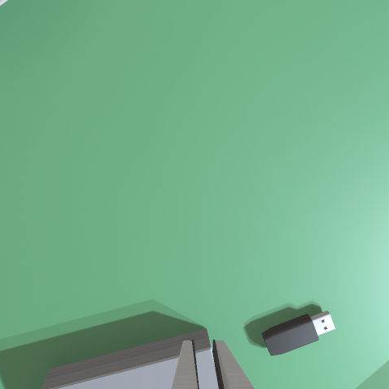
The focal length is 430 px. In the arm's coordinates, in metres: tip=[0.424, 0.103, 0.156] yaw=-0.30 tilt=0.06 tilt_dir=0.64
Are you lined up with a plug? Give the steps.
Plug: at (296, 332)
Going straight down, the gripper lands at: (181, 245)
Offset right in the picture ≈ 0.062 m
Offset up in the picture ≈ -0.049 m
Picture right, in the arm's axes = (cos(yaw), sin(yaw)) = (cos(-0.30), sin(-0.30)) = (0.955, -0.296)
Picture up, in the arm's axes = (-sin(yaw), cos(yaw)) = (0.296, 0.955)
Move = offset right * picture right + offset up * picture up = 0.062 * (0.955, -0.296) + (-0.049) * (0.296, 0.955) = (0.045, -0.065) m
Goal = tip + move = (0.424, 0.103) + (0.045, -0.065) = (0.469, 0.038) m
Length of the move = sqrt(0.045^2 + (-0.065)^2) = 0.079 m
Lined up (within 0.02 m)? 0.079 >= 0.02, so no
